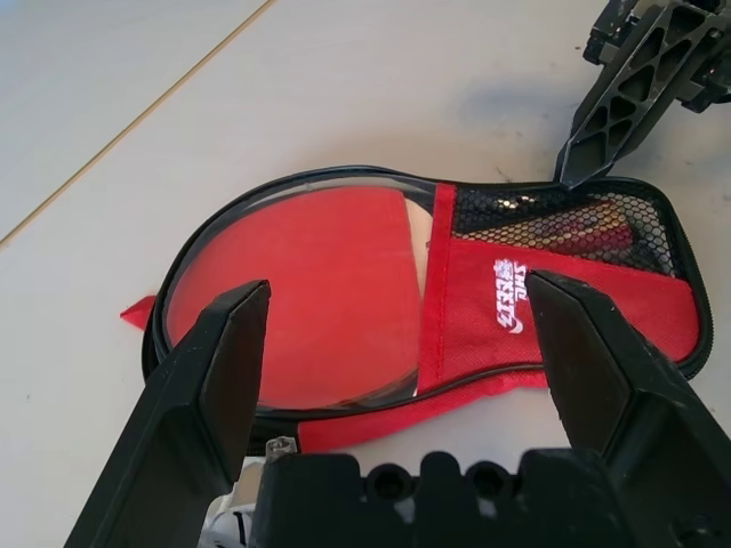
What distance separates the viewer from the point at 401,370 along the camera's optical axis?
0.738ft

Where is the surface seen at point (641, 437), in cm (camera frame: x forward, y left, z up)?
(7.7, -4.7, -2.8)

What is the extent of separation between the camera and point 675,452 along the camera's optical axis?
0.071m

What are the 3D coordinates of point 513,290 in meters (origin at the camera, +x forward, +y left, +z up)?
(0.227, -0.074, -0.007)

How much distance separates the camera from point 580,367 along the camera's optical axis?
0.302ft

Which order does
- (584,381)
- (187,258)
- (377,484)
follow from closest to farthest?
(377,484) < (584,381) < (187,258)

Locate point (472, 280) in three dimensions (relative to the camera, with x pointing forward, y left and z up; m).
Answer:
(0.237, -0.056, -0.002)

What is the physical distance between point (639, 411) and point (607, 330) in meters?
0.018

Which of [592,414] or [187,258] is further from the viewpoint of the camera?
[187,258]

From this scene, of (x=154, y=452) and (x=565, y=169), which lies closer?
(x=154, y=452)

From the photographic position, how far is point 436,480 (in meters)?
0.062

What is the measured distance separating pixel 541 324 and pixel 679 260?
0.160 meters

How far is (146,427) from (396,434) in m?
0.159

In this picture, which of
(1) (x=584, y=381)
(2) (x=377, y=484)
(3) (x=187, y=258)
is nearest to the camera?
(2) (x=377, y=484)

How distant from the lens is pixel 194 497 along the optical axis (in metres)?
0.083

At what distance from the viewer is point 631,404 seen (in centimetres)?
7.5

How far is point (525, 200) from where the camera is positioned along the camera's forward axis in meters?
0.262

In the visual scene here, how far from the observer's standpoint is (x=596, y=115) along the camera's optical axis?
0.778 ft

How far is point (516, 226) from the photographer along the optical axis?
0.253 m

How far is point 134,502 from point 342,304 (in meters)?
0.193

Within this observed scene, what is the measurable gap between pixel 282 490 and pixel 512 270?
0.193m

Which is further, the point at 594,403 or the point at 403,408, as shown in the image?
the point at 403,408

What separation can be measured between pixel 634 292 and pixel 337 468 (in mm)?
206
